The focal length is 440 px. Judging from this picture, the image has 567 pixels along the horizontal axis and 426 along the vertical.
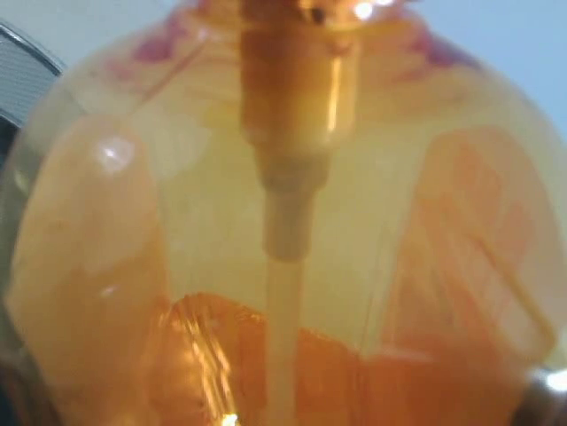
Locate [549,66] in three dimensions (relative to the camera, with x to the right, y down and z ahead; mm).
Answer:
(236, -114, 389)

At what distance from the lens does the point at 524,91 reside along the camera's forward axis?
1.332ft

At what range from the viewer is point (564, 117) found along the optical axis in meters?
0.405

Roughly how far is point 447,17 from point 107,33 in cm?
30.9

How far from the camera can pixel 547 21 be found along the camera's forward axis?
1.231ft

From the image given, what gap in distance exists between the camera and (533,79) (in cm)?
39.9

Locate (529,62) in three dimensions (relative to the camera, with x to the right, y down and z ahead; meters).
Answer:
(0.222, -0.119, 0.395)

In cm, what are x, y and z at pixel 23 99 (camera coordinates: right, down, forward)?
(-12.4, -4.5, 21.1)

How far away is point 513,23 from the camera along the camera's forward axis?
386 millimetres

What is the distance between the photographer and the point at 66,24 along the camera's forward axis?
0.374 m

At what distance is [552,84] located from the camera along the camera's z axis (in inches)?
15.55

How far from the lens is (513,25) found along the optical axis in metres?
0.387

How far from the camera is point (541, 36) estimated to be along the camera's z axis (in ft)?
1.253
